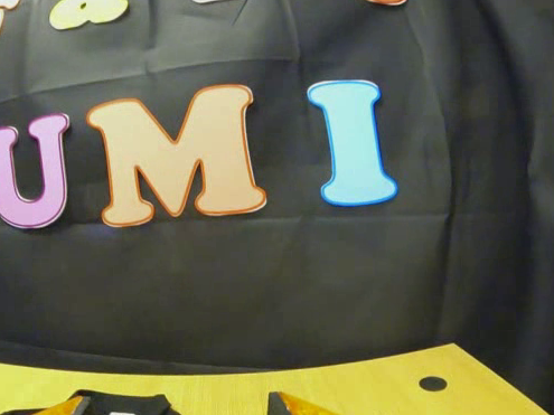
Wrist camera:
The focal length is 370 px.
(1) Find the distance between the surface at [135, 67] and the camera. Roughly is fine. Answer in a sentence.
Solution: The surface at [135, 67] sits about 0.77 m away.
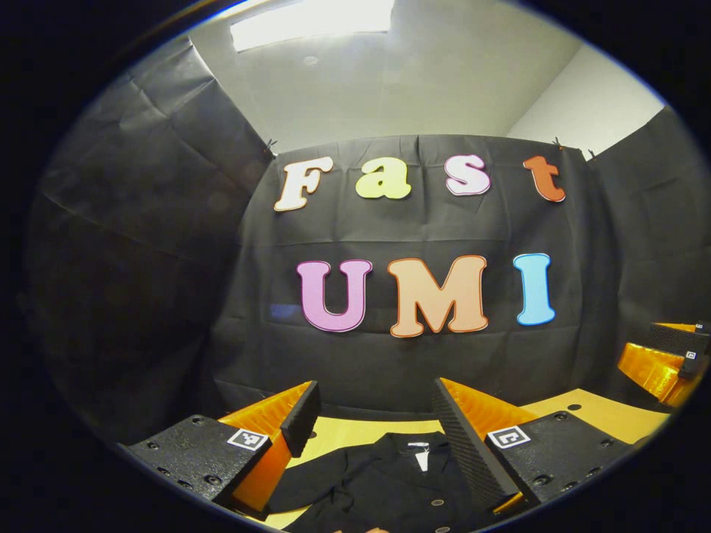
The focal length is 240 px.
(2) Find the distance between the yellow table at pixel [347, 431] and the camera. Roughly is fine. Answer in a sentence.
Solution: The yellow table at pixel [347, 431] sits about 0.52 m away.
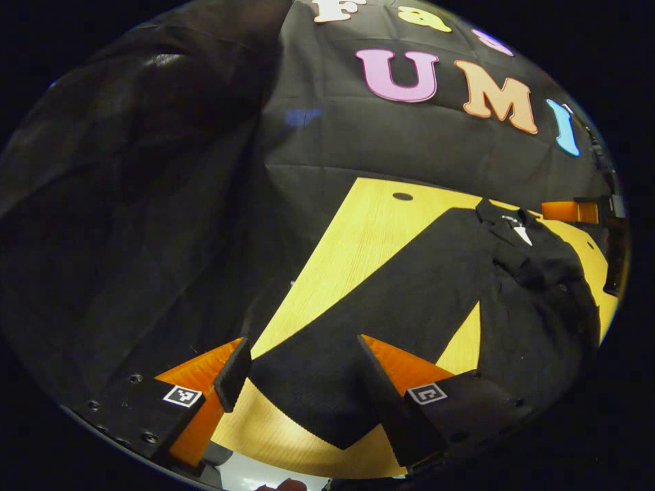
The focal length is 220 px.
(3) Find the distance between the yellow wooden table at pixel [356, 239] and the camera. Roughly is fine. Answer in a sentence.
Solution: The yellow wooden table at pixel [356, 239] sits about 0.34 m away.
